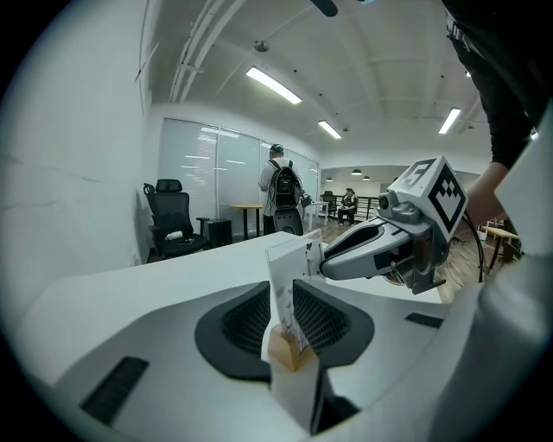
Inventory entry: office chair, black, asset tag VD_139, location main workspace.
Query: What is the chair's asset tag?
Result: The chair's asset tag is VD_139.
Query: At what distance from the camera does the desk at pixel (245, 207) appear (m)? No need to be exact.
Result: about 2.1 meters
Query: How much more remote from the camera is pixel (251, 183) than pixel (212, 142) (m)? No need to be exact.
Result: about 0.7 meters
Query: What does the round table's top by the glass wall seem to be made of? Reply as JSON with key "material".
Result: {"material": "wood"}
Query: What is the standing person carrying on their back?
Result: There is a black backpack on the standing person's back.
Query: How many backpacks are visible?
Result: There is one backpack visible.
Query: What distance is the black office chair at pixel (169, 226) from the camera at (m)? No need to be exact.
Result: about 1.3 meters
